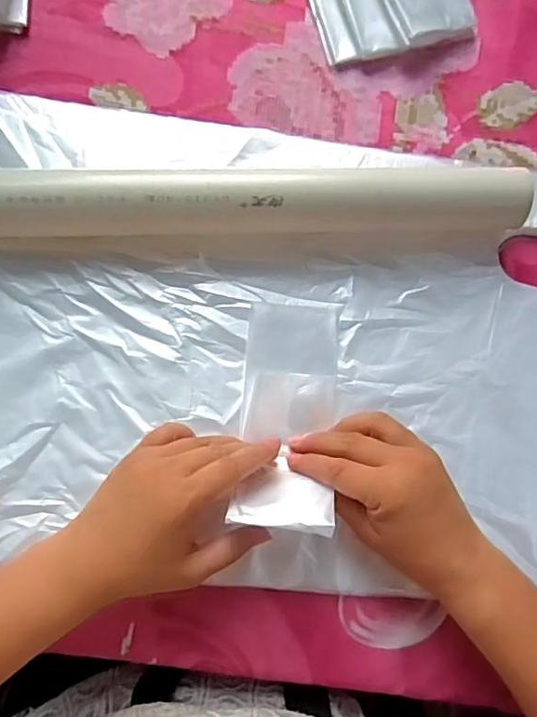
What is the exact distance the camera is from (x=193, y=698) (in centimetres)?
35.9

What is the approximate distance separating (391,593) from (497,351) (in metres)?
0.187

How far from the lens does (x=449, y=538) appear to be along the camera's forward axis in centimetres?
30.3

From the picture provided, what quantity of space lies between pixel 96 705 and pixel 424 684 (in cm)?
23.2

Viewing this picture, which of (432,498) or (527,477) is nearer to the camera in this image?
(432,498)

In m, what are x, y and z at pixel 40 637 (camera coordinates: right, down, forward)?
(-0.125, 0.156, 0.285)

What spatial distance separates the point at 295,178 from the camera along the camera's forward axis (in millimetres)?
363

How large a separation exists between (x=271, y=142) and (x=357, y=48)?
0.310 feet

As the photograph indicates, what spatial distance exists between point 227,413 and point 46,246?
0.161m

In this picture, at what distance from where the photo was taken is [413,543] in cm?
30.2

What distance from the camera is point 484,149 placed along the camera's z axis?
42.1 centimetres

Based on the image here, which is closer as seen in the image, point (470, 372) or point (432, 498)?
point (432, 498)

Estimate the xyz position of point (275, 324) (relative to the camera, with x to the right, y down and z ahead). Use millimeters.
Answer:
(6, -19, 379)

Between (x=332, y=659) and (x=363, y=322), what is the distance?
0.765 ft

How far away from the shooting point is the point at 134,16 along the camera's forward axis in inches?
16.61

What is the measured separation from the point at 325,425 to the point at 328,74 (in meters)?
0.254

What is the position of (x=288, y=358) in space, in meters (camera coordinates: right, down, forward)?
(0.015, 0.004, 0.376)

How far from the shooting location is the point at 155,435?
337 millimetres

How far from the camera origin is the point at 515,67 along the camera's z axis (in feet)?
1.433

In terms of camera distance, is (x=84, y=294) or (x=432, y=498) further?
(x=84, y=294)

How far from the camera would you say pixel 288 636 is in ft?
1.134
